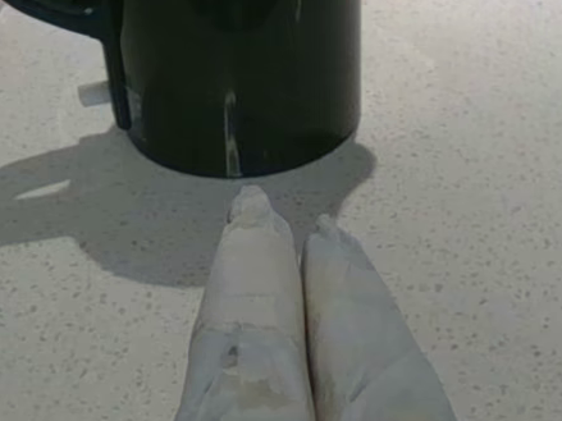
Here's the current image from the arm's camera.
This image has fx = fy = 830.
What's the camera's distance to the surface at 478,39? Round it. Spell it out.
Fifty-six centimetres.
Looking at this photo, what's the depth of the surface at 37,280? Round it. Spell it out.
Thirty-nine centimetres.
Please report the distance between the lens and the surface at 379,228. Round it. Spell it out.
Forty-one centimetres.
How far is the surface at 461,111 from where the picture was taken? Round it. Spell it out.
Forty-nine centimetres.
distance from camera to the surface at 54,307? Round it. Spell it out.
Thirty-seven centimetres.
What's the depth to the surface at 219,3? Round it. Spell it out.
Thirty-nine centimetres.
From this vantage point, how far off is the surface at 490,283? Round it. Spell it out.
Thirty-eight centimetres.
